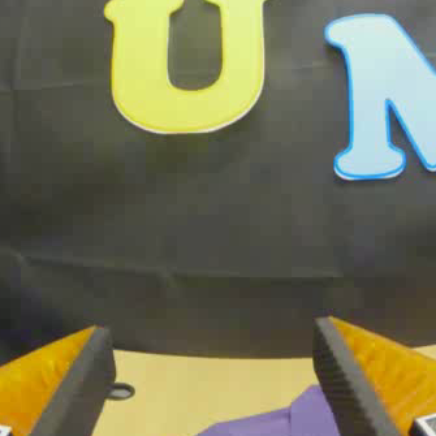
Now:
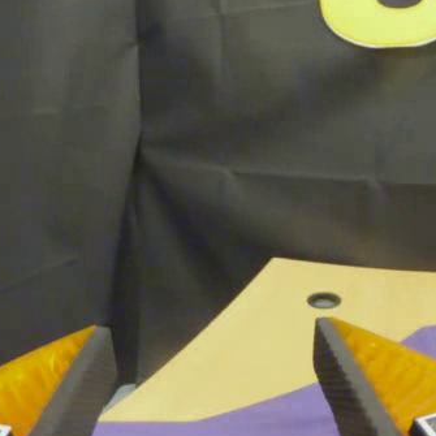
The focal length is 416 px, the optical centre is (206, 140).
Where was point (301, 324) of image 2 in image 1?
hidden
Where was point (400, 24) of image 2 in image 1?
[191, 107]
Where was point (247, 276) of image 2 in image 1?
hidden
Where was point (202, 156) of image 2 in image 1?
out of view
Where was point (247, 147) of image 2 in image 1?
[35, 233]
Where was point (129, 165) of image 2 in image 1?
out of view
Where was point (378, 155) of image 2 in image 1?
[164, 246]
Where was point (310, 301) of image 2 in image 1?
hidden
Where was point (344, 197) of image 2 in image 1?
[133, 288]
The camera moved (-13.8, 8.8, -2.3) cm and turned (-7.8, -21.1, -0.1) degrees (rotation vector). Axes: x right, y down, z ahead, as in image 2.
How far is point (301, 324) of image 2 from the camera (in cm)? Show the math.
Same point in image 1: hidden, so can't triangulate
Depth ≈ 53.8 cm
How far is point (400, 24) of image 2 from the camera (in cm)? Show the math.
Same point in image 1: (191, 107)
Lens distortion: too large to triangulate
Depth ≈ 75.2 cm
